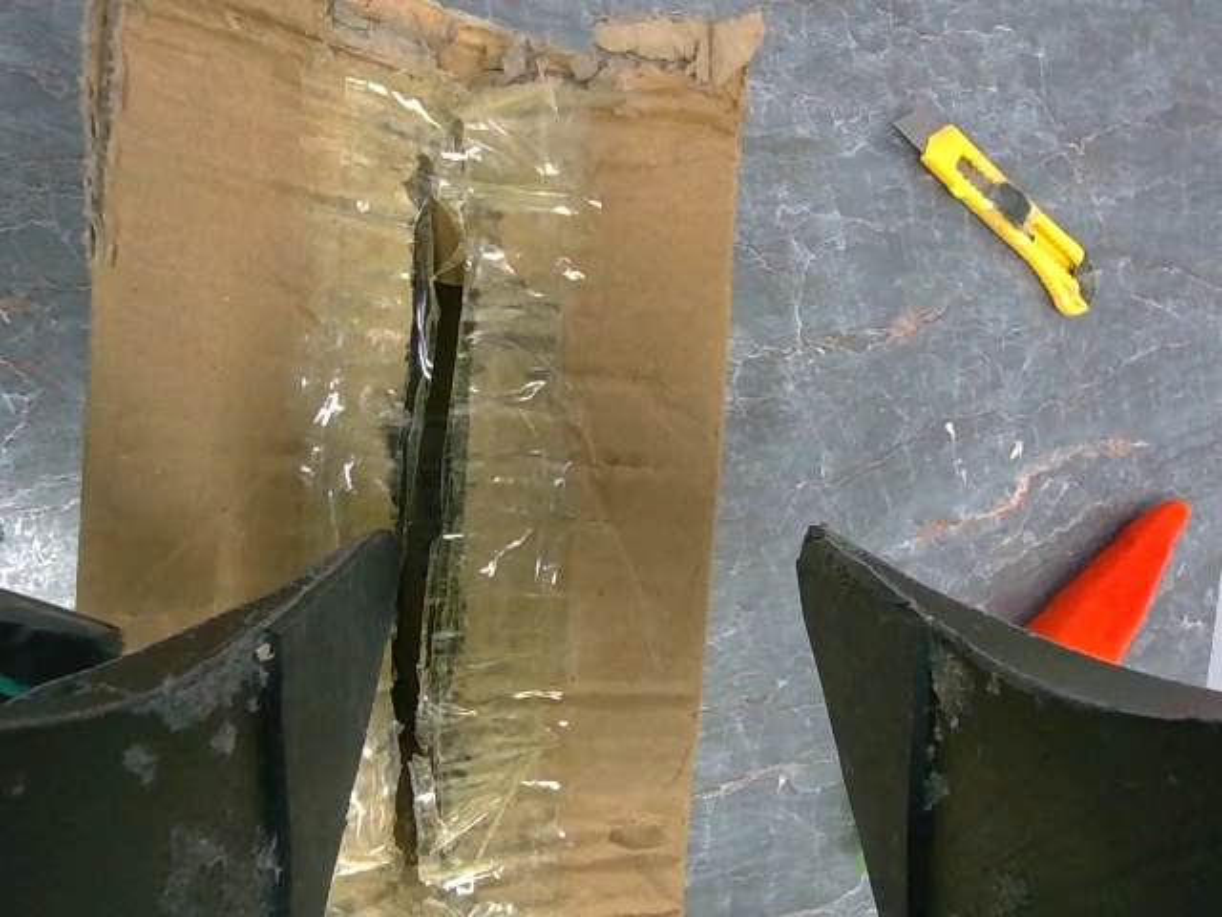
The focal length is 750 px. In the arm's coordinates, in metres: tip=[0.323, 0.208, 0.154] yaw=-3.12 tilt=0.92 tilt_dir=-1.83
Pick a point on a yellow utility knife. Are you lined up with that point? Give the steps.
Yellow utility knife: pixel (961, 167)
Going straight down, the gripper lands at: (588, 548)
Offset right in the image ≈ 0.231 m
Offset up in the image ≈ 0.153 m
Image right, in the arm's axes = (cos(yaw), sin(yaw)) = (cos(-3.12), sin(-3.12)) = (-1.000, -0.022)
Image up, in the arm's axes = (-sin(yaw), cos(yaw)) = (0.022, -1.000)
Move = offset right × image right + offset up × image up = 0.231 × (-1.000, -0.022) + 0.153 × (0.022, -1.000) = (-0.228, -0.158) m
Target = tip + move = (0.323, 0.208) + (-0.228, -0.158) = (0.095, 0.050) m
Length of the move = √((-0.228)² + (-0.158)²) = 0.277 m
Lined up (within 0.02 m)? 0.277 ≥ 0.02, so no
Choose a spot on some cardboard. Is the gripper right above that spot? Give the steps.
Cardboard: pixel (222, 262)
Going straight down, the gripper lands at: (588, 548)
Offset right in the image ≈ -0.067 m
Offset up in the image ≈ 0.052 m
Image right, in the arm's axes = (cos(yaw), sin(yaw)) = (cos(-3.12), sin(-3.12)) = (-1.000, -0.022)
Image up, in the arm's axes = (-sin(yaw), cos(yaw)) = (0.022, -1.000)
Move = offset right × image right + offset up × image up = -0.067 × (-1.000, -0.022) + 0.052 × (0.022, -1.000) = (0.068, -0.051) m
Target = tip + move = (0.323, 0.208) + (0.068, -0.051) = (0.391, 0.157) m
Length of the move = √(0.068² + (-0.051)²) = 0.085 m
Lined up (within 0.02 m)? 0.085 ≥ 0.02, so no
